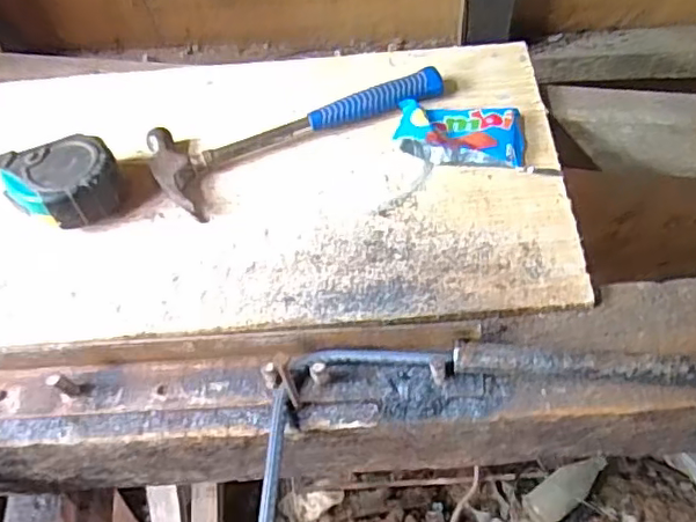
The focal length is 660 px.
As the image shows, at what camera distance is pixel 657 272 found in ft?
4.15

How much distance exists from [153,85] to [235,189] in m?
0.17

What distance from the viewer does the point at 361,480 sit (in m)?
1.32

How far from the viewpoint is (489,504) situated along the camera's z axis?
4.090ft

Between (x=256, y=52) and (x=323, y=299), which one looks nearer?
(x=323, y=299)

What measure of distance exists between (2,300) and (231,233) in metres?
0.18

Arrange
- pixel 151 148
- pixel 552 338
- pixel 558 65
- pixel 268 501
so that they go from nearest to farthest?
pixel 268 501
pixel 552 338
pixel 151 148
pixel 558 65

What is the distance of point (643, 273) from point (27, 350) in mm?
1130

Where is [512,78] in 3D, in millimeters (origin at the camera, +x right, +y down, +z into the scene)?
(162, -179, 632)

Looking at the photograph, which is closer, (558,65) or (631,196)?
(558,65)

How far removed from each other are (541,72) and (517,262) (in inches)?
17.82

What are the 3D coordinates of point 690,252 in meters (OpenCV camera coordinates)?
(0.684, -0.016, 1.246)

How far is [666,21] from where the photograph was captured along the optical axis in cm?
86.9

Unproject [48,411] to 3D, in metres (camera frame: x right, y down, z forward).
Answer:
(-0.207, 0.105, 0.491)

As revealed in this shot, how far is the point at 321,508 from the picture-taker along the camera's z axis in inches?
50.69

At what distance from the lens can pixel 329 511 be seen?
4.203 feet

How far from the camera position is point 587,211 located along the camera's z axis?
1.25 m

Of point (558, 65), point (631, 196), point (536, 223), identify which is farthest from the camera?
point (631, 196)

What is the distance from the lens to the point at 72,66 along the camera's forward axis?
74.6 cm

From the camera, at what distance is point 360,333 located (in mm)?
467

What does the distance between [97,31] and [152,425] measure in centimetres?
58.8

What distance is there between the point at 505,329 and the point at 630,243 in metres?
0.90

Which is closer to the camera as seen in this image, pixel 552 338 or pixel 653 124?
pixel 552 338
